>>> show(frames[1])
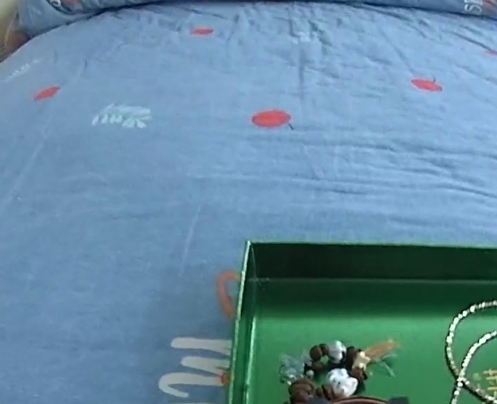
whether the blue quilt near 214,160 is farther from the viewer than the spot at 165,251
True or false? true
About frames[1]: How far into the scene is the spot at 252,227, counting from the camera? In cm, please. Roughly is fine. 35
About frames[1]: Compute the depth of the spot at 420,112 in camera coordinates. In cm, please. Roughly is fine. 51
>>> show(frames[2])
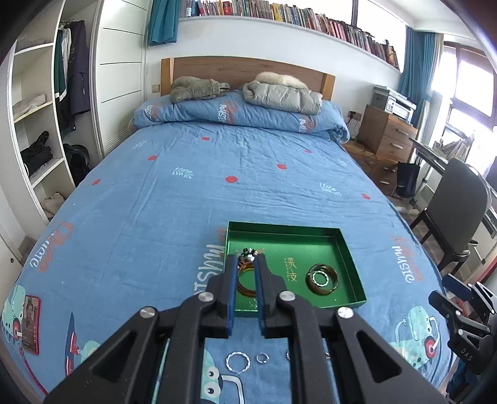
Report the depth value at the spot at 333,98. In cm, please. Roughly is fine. 147
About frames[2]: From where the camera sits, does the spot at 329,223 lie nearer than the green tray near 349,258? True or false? false
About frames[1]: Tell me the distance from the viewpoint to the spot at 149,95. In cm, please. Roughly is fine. 58
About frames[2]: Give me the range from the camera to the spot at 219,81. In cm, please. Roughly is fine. 137
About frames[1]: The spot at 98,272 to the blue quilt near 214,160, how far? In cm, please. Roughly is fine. 16
